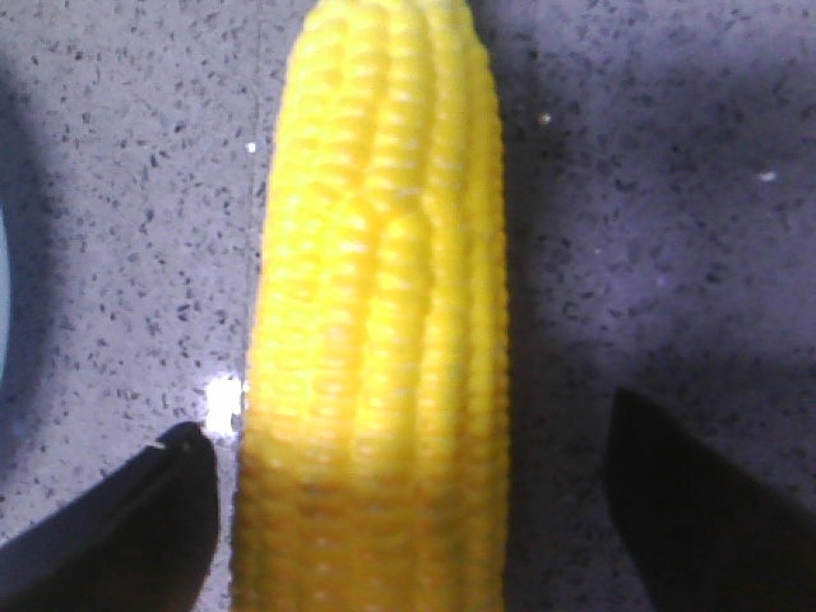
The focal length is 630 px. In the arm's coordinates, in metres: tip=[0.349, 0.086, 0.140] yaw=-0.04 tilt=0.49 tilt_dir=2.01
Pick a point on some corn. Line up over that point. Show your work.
Corn: pixel (372, 497)
Where the gripper would land: (420, 463)
Gap right in the image ≈ -0.001 m
Gap up in the image ≈ 0.000 m
Image right, in the arm's axes = (cos(yaw), sin(yaw)) = (cos(-0.04), sin(-0.04)) = (0.999, -0.040)
Image up, in the arm's axes = (-sin(yaw), cos(yaw)) = (0.040, 0.999)
Move = gap right · image right + gap up · image up = -0.001 · (0.999, -0.040) + 0.000 · (0.040, 0.999) = (-0.001, 0.000) m
New position = tip + move = (0.349, 0.086) + (-0.001, 0.000) = (0.348, 0.086) m
Distance to move = √((-0.001)² + 0.000²) = 0.001 m
Lined up before the move (within 0.02 m)? 0.001 < 0.02, so yes
